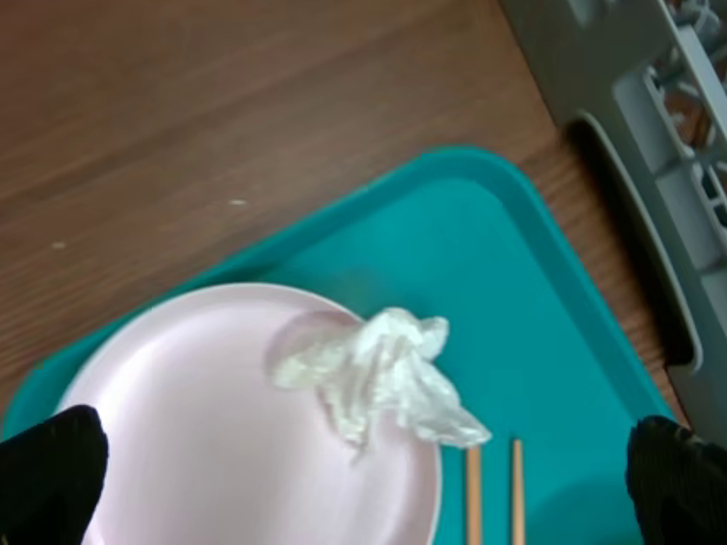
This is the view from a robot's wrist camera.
Give me the fingertip distance to the white napkin seen at (365, 361). (in mm) Reply in plain English.
=> From the fingertips, the distance to the white napkin seen at (365, 361) comes to 161 millimetres.
From this vantage point, how far off is the round white plate seen at (235, 471) in mm? Reply in plain English.
=> Measured from the camera, the round white plate seen at (235, 471) is 274 millimetres away.
wrist view, fingers at the round white plate seen at (235, 471), up or down? Reply in plain English.
=> To point right at the round white plate seen at (235, 471), the image-frame shift for the gripper is down.
